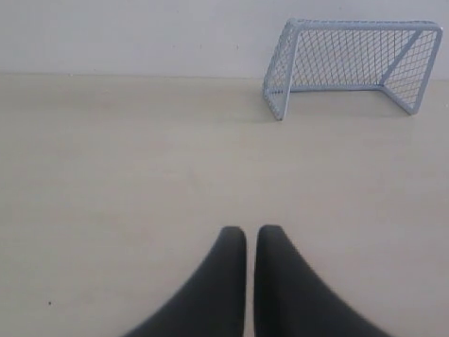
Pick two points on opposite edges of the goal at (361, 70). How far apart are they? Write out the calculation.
Actual size ≈ 22.1 cm
Endpoints: (268, 69), (431, 71)
Apparent size = √((431 - 268)² + (71 - 69)²) = 163 px
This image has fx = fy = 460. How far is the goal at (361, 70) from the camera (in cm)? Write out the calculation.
Distance = focal length · actual size / apparent size = 460 · 22.1 / 163 = 62.4 cm
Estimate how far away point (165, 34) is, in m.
0.634
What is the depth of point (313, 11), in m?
0.656
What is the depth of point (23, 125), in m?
0.521
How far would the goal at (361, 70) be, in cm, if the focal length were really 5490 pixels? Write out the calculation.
Distance = focal length · actual size / apparent size = 5490 · 22.1 / 163 = 744.3 cm
